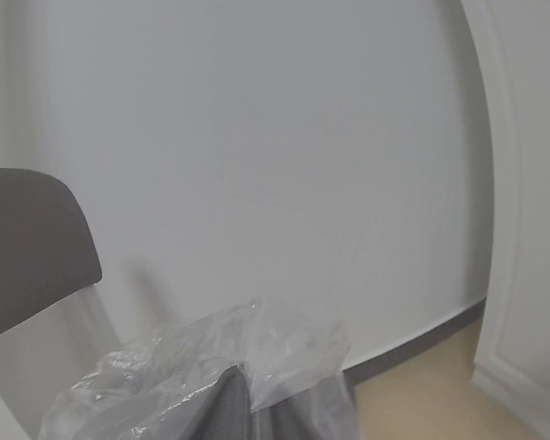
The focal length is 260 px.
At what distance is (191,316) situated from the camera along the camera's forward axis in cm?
58.3

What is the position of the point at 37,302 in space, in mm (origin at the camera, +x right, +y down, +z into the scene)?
(-307, 105, 252)

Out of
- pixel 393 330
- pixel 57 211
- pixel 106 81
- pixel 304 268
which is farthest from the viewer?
pixel 393 330

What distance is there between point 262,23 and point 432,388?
111.8 centimetres

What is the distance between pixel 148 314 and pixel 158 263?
13.3 cm

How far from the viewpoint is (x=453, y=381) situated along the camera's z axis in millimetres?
664

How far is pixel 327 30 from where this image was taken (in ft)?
1.893

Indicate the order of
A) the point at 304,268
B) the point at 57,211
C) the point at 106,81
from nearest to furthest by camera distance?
1. the point at 57,211
2. the point at 106,81
3. the point at 304,268

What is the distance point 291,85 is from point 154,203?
405 mm

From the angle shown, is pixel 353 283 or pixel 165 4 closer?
pixel 165 4

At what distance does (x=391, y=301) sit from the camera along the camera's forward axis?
0.744 m

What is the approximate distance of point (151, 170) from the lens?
0.517 meters

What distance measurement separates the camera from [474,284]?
0.862 m

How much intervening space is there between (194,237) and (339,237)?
35.3 centimetres

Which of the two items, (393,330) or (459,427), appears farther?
(393,330)

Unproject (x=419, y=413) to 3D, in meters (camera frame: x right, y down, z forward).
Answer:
(0.428, 0.544, 0.592)

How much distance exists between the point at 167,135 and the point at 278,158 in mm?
248

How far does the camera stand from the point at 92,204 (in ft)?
1.604

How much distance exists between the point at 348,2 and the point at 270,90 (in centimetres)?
35.6

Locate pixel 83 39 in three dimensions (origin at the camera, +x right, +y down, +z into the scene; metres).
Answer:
(-0.414, -0.413, 0.428)

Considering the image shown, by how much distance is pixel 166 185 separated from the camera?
531mm

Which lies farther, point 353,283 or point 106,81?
point 353,283

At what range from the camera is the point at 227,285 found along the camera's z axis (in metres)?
0.598
